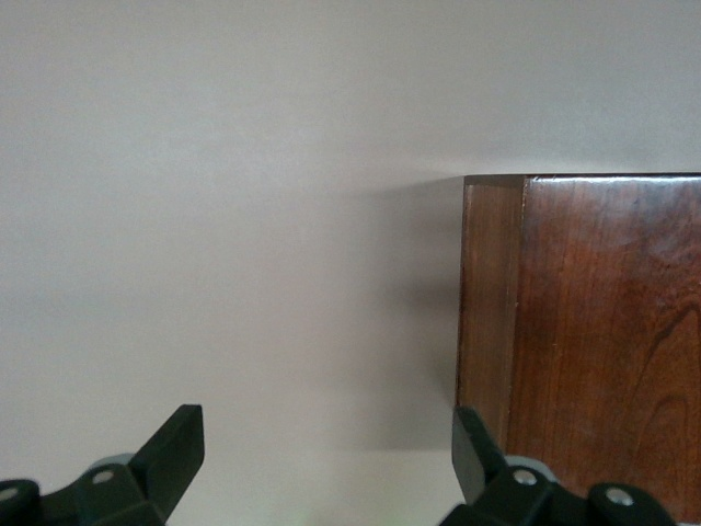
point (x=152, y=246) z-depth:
23 in
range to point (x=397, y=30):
21 in
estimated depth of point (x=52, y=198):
23 in
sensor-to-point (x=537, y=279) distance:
15 in
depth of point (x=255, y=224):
23 in
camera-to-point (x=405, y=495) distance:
26 in
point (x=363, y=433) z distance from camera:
25 in
